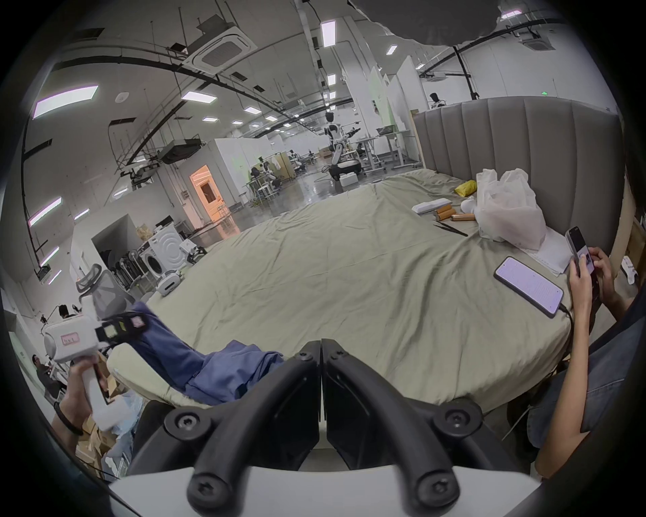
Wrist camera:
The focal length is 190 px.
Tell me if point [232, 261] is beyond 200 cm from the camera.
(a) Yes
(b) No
(b) No
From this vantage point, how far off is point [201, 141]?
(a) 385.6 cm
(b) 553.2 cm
(b) 553.2 cm
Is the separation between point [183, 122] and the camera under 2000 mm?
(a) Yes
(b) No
(b) No
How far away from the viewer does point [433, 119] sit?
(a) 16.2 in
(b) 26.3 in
(b) 26.3 in
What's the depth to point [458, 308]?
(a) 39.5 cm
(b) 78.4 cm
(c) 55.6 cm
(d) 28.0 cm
(d) 28.0 cm
